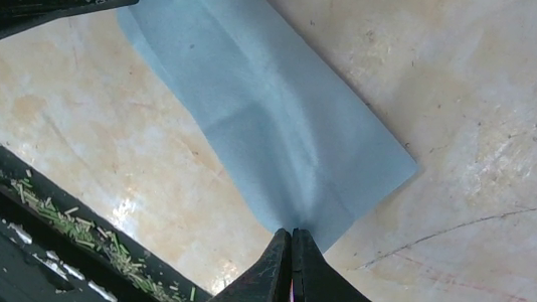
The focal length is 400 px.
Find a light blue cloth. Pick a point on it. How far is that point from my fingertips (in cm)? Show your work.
Where the fingertips would meet: pixel (294, 236), depth ≈ 14.9 cm
Light blue cloth: pixel (310, 158), depth ≈ 15.8 cm
Ahead = object depth - fingertip depth = 15.8 - 14.9 = 0.9 cm
Right of the fingertips ≈ 0.6 cm
Down from the fingertips ≈ -3.0 cm
Straight-line distance = √(ahead² + right² + down²) = √(0.9² + 0.6² + (-3.0)²) = 3.2 cm
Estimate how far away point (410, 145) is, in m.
0.156
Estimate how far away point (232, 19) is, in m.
0.154
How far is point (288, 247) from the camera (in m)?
0.122
